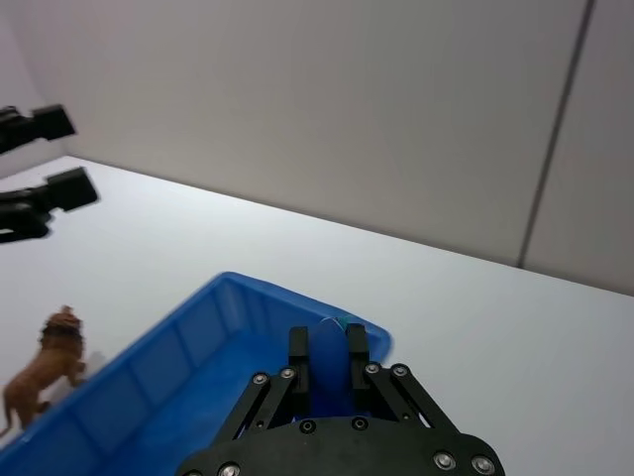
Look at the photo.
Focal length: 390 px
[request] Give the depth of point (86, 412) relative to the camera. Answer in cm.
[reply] 27.7 cm
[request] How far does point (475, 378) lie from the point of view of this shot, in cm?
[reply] 34.1 cm
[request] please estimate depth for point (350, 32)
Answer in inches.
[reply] 17.0 in
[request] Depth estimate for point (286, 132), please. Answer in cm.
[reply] 54.7 cm
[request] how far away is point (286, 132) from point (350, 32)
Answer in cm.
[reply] 16.2 cm
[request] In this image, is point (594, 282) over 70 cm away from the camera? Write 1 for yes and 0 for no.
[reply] 0
